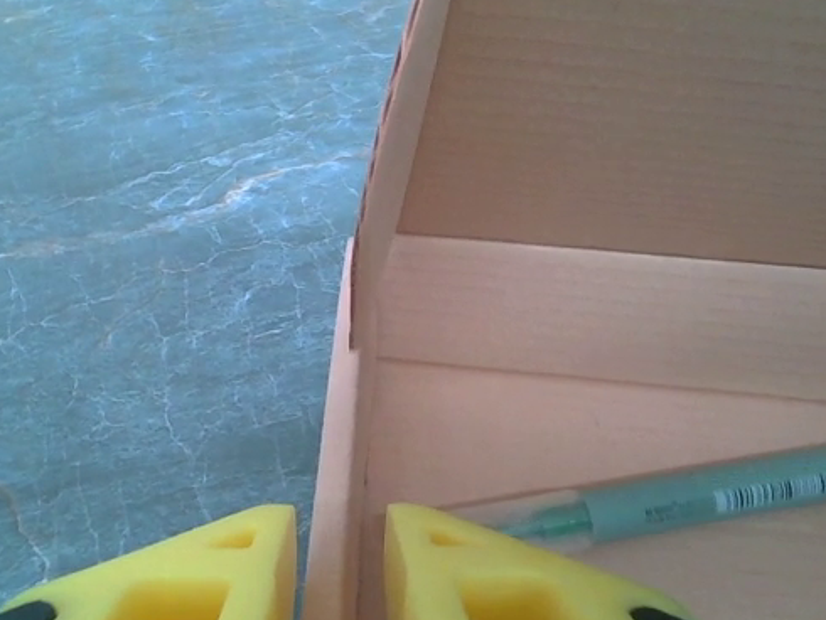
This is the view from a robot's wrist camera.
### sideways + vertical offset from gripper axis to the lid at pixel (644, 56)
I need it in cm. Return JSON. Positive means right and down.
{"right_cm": 4.9, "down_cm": -6.0}

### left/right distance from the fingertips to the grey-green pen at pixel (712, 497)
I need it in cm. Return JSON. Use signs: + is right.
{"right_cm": 8.1}

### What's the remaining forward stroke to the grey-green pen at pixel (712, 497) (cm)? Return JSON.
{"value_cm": 4.2}

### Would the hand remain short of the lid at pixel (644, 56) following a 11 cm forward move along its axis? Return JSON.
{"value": false}

